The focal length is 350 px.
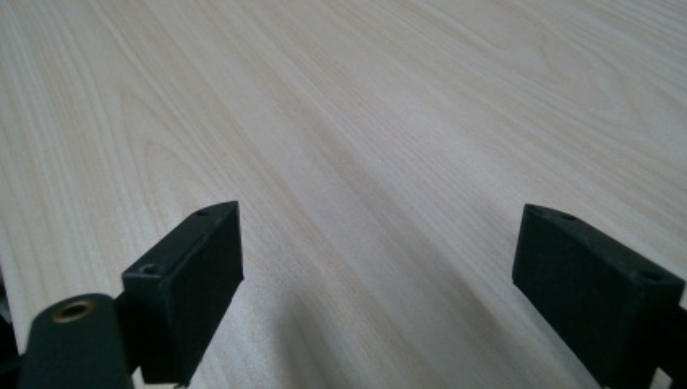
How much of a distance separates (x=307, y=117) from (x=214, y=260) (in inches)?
3.68

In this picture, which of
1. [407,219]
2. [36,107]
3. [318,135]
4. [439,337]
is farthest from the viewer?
[36,107]

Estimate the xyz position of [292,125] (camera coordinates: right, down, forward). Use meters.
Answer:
(-0.022, -0.030, 0.156)

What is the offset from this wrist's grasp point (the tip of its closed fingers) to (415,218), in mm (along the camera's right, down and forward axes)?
(18, 2, 17)

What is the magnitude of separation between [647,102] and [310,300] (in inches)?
6.31

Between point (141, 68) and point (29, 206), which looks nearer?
point (29, 206)

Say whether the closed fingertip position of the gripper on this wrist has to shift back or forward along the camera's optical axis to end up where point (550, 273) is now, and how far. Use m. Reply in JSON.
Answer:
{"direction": "back", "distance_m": 0.031}

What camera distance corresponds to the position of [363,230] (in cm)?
12.9

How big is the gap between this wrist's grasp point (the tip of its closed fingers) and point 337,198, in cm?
2.7

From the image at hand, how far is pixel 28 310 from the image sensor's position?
12.4 cm

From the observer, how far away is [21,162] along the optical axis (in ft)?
0.518

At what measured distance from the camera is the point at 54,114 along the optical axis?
0.172m

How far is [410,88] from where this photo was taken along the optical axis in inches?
6.37

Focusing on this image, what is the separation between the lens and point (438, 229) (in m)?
0.127

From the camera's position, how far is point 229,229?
0.089 metres

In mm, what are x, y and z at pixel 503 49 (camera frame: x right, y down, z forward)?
(78, -70, 170)

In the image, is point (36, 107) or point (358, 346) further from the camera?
point (36, 107)

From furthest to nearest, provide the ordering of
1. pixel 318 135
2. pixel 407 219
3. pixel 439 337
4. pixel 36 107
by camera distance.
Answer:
pixel 36 107 > pixel 318 135 > pixel 407 219 > pixel 439 337

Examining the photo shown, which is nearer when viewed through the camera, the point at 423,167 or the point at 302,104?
the point at 423,167

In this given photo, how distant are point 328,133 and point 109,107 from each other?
0.111 meters

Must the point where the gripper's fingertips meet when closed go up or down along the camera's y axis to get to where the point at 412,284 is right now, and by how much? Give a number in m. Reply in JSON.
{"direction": "down", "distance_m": 0.024}

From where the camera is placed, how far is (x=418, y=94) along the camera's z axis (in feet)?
0.524

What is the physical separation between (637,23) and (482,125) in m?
0.104

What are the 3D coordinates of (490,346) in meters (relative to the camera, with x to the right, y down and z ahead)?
(0.045, 0.046, 0.107)

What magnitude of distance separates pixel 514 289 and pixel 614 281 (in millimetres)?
53

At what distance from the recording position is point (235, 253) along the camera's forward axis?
0.306 ft

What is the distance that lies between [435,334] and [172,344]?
0.253ft
